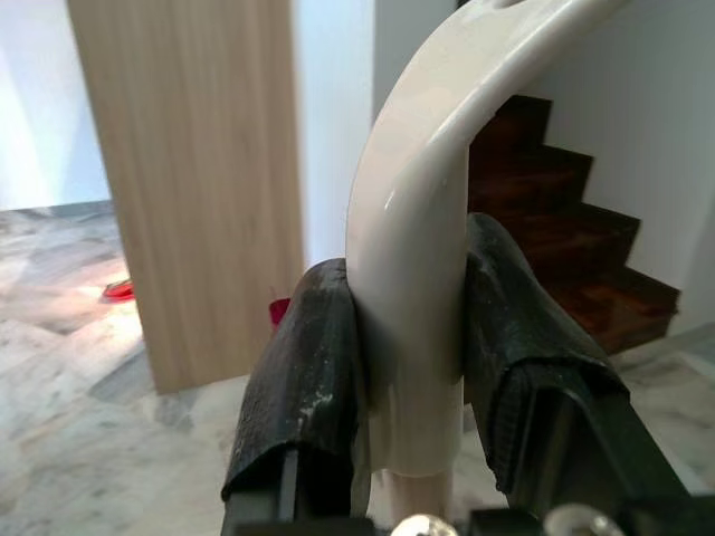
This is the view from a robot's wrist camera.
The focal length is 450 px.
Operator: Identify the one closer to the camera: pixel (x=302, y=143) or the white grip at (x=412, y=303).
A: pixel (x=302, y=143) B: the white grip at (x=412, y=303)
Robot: B
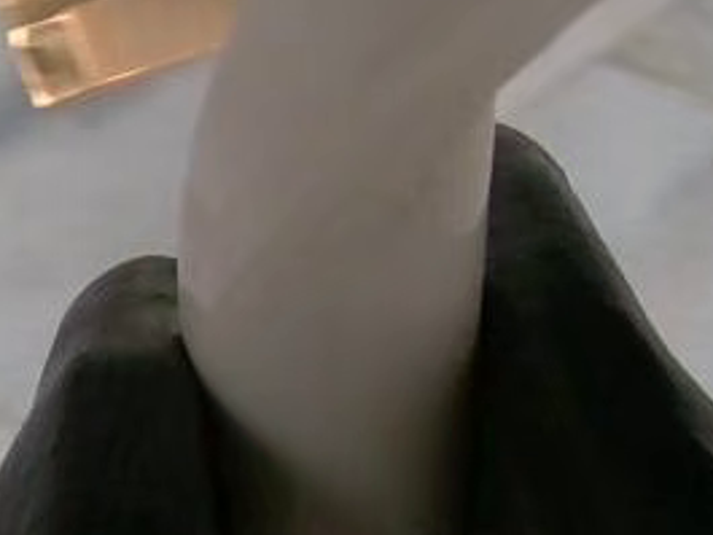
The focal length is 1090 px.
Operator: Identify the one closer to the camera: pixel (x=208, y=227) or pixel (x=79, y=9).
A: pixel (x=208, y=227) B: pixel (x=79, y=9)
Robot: A
